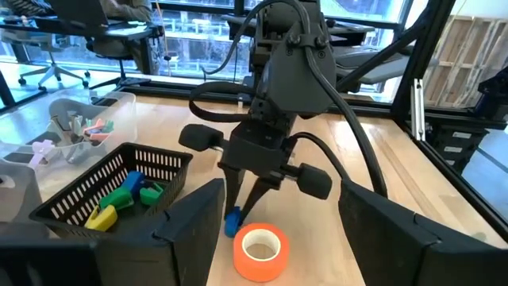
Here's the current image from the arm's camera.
Is the basket at (x=64, y=213) within a radius of 680 mm around the gripper fingertips?
A) No B) Yes
B
Which horizontal and vertical shift centers the end effector on the orange tape roll?
A) 7 mm left, then 160 mm down B) 7 mm left, then 160 mm up
A
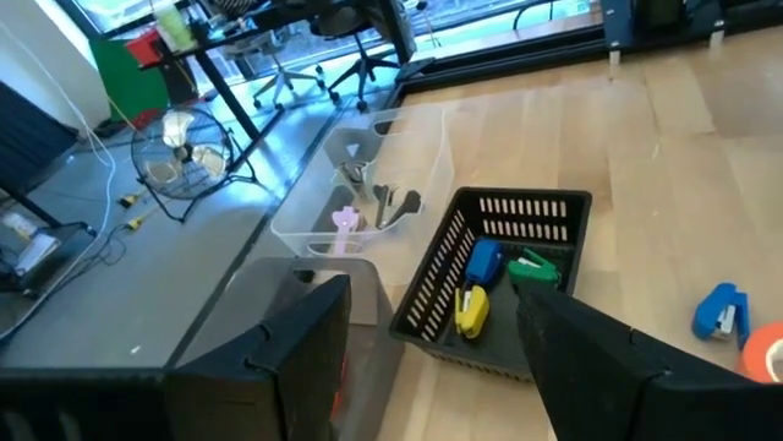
Is the small blue stapler at (x=722, y=310) within a radius of 190 mm around the gripper fingertips?
A) Yes B) No
B
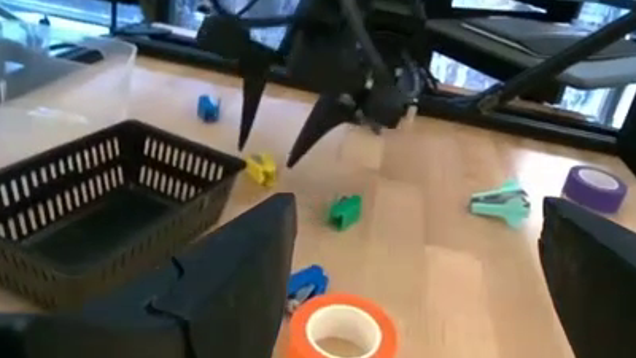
Is the orange tape roll within a radius of 580 mm around the gripper fingertips?
A) Yes B) No
A
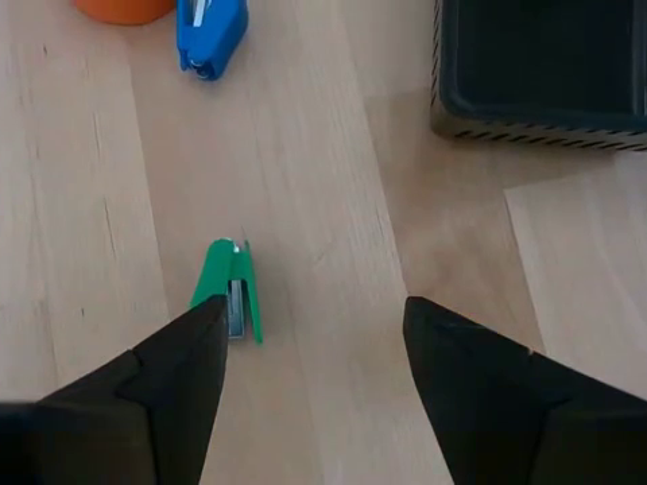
Is the small blue stapler within a radius of 200 mm around the gripper fingertips?
A) No B) Yes
B
